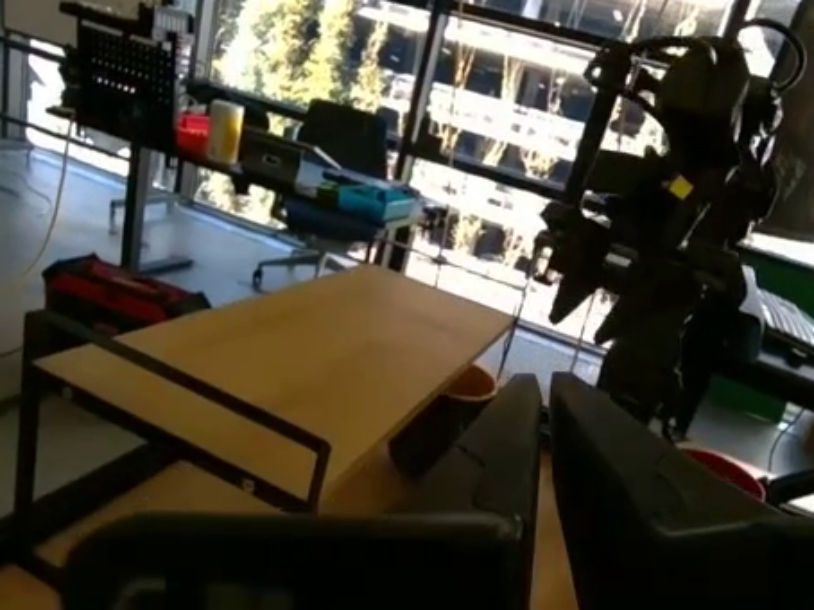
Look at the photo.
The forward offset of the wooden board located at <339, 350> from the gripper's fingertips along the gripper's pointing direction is 12.9 inches.
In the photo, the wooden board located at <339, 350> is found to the left of the gripper.
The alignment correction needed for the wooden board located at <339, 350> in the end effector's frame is 5.1 inches left and 5.8 inches down.
